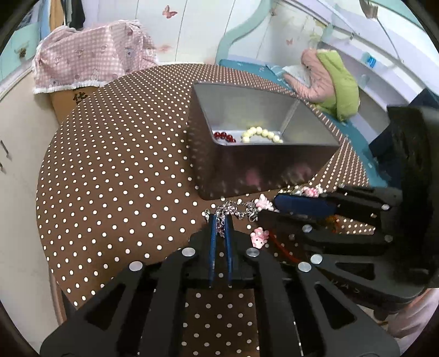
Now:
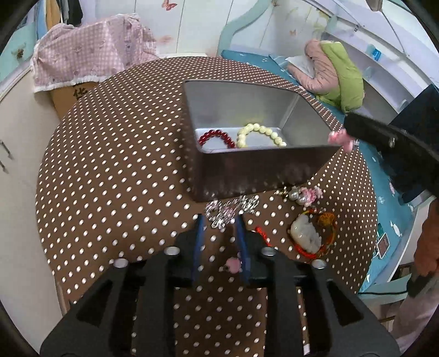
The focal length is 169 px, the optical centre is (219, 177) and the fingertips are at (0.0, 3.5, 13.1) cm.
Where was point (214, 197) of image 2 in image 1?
[221, 195]
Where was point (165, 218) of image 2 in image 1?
[173, 215]
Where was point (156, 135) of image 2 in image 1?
[162, 136]
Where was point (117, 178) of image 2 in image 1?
[123, 176]
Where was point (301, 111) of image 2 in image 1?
[301, 115]
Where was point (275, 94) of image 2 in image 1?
[278, 98]
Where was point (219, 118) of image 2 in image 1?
[224, 121]
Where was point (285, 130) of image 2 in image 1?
[286, 134]
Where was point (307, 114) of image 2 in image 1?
[307, 118]
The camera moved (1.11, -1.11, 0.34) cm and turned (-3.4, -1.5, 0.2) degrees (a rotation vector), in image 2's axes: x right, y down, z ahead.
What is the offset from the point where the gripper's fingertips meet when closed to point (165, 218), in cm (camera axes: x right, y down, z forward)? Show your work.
Same point in image 1: (173, 215)
Lens distortion: too large to triangulate
Depth ≈ 13.7 cm
Right of the camera ≈ -4.6 cm
Down from the camera ≈ 3.6 cm
Offset = (right, down, depth) - fingertips = (-4.6, 3.6, 13.7) - (0.0, 3.5, 13.1) = (-4.6, 0.1, 0.6) cm
Would the fingertips close on that exact spot? maybe
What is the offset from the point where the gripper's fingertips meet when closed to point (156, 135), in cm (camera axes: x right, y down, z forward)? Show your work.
Same point in image 1: (162, 136)
Lens distortion: too large to triangulate
Depth ≈ 18.5 cm
Right of the camera ≈ -7.5 cm
Down from the camera ≈ -4.9 cm
Offset = (right, down, depth) - fingertips = (-7.5, -4.9, 18.5) - (0.0, 3.5, 13.1) = (-7.5, -8.4, 5.4) cm
Would the fingertips close on that exact spot? no
